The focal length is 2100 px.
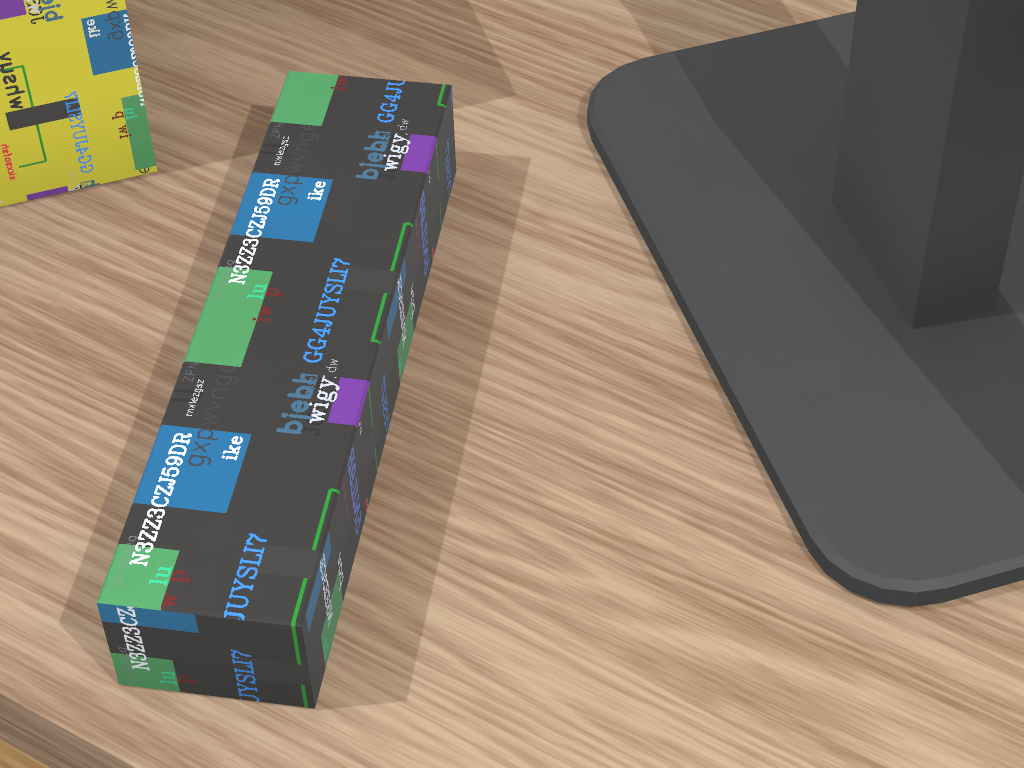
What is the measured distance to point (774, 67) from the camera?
0.656 meters

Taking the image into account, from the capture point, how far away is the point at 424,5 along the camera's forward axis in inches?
27.46

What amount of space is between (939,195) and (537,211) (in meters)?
0.134

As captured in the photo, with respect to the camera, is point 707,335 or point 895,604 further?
point 707,335

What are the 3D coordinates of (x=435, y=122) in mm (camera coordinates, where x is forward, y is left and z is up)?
(603, 22, 75)

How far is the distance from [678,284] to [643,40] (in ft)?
0.399

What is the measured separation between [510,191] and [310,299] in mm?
102

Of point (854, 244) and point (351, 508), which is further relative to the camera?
point (854, 244)

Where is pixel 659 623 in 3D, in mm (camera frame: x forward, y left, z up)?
(525, -37, -60)

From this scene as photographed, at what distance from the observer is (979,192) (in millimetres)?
546

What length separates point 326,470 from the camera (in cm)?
51.5

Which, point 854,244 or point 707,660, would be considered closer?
point 707,660

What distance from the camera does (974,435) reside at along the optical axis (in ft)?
1.811

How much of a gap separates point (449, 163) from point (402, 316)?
7.2 cm

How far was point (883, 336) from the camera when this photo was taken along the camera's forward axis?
57.7 cm

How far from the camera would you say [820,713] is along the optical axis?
19.93 inches

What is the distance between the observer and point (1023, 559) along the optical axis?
52.5 cm
